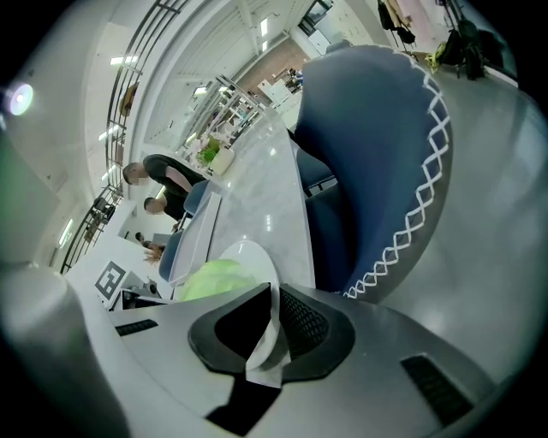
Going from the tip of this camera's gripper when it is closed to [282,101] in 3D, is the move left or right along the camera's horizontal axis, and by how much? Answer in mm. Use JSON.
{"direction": "right", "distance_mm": 347}

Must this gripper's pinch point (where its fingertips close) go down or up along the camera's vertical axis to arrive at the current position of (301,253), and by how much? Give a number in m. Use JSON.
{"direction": "up", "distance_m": 0.022}

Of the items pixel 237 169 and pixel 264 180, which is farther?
pixel 237 169

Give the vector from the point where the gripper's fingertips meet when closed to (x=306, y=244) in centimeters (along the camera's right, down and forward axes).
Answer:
(3.7, -3.1, 1.4)

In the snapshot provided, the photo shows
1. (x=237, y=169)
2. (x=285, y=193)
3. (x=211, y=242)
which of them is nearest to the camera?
(x=285, y=193)

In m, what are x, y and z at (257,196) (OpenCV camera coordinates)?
(-0.031, -0.046, 0.231)

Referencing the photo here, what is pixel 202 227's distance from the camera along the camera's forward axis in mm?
301

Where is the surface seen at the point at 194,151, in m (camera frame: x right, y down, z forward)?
(-0.340, -0.297, 0.460)

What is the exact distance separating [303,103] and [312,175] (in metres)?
0.378

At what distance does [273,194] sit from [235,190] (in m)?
0.174

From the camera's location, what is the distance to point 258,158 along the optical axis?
0.318 metres

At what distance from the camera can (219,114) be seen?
75.05 inches

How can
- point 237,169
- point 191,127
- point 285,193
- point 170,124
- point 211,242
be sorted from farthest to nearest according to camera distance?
point 191,127 > point 170,124 > point 237,169 > point 211,242 > point 285,193

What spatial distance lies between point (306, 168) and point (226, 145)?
1.315ft

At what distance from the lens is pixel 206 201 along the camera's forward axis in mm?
427

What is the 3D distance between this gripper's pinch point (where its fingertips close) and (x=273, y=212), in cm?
9.6

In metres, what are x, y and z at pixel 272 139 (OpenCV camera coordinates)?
(-0.005, -0.217, 0.310)

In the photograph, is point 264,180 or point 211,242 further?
point 211,242

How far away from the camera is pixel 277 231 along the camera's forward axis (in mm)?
155

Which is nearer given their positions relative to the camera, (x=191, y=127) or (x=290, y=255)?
(x=290, y=255)

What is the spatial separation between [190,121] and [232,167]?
9.095 ft

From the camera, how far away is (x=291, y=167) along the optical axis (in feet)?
0.631

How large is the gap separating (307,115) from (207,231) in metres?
0.355

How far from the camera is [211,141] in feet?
1.555

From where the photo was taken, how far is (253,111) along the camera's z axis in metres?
2.005

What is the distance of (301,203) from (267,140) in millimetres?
288

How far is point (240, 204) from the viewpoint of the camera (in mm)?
269
